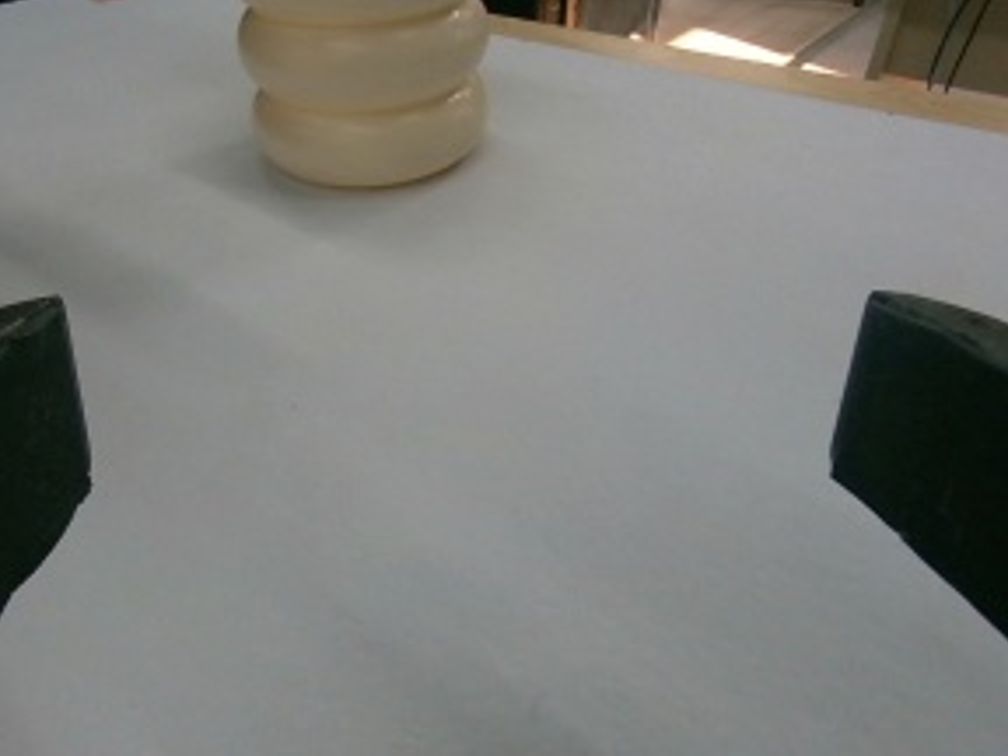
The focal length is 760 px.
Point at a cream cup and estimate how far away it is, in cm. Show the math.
Location: (365, 40)
Opposite edges: (239, 52), (484, 52)
Apparent size = 484 - 239 = 245 px
True size ~ 9.6 cm
Depth = focal length * true size / apparent size = 760 * 9.6 / 245 = 29.8 cm
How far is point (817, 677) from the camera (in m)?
0.144
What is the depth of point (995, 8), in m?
1.181
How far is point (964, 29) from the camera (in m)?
1.220
